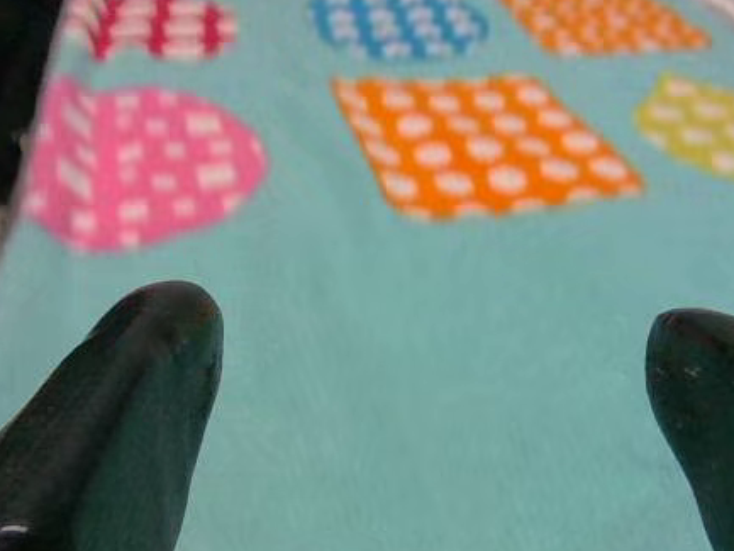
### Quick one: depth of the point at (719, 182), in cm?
Its depth is about 34.0 cm.

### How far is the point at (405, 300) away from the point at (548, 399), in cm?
6.4 cm

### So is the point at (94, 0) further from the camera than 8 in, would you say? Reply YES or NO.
YES

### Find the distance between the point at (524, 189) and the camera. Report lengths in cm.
32.3 cm from the camera.

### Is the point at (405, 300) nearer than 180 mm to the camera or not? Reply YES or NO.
NO

